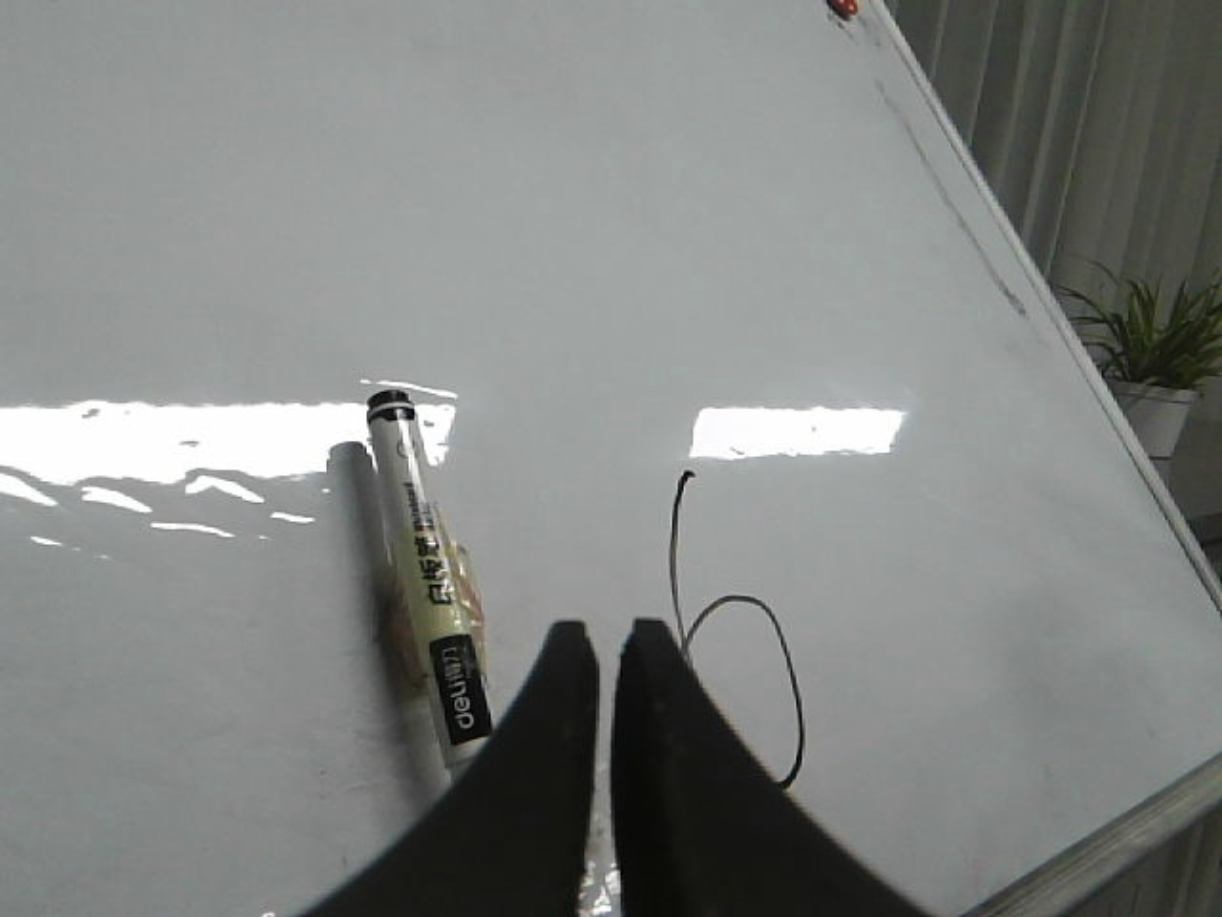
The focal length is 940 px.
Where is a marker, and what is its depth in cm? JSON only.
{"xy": [422, 554], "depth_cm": 27.6}
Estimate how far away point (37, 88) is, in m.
0.299
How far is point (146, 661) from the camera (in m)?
0.241
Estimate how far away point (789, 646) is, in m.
0.383
